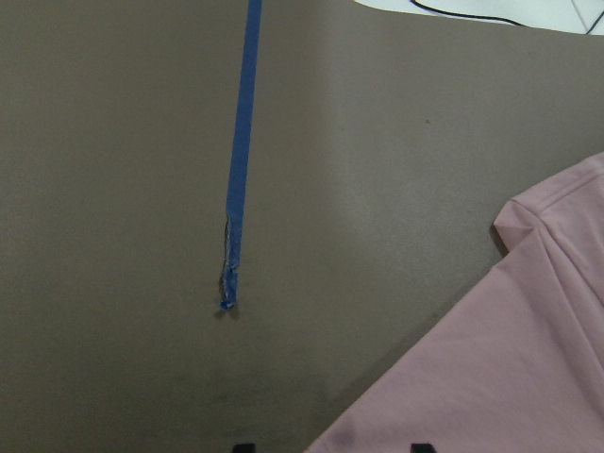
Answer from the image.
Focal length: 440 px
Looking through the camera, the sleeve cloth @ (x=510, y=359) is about 8.5 in away.
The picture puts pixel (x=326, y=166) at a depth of 10.3 in.
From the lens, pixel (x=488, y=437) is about 7.7 in away.
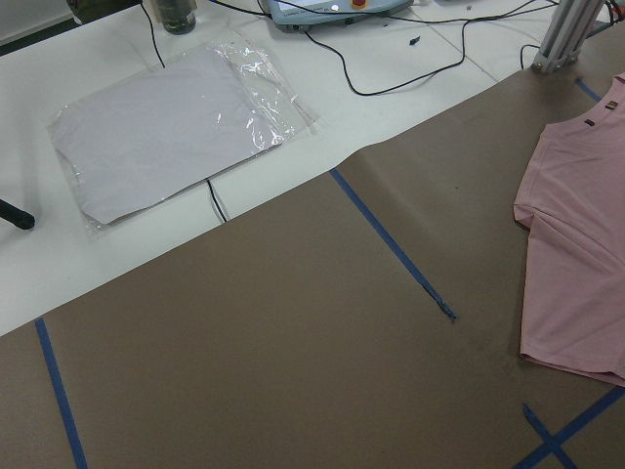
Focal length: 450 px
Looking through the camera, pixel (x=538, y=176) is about 23.4 in away.
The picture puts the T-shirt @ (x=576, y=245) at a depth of 21.3 in.
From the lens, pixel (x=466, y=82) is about 32.9 in away.
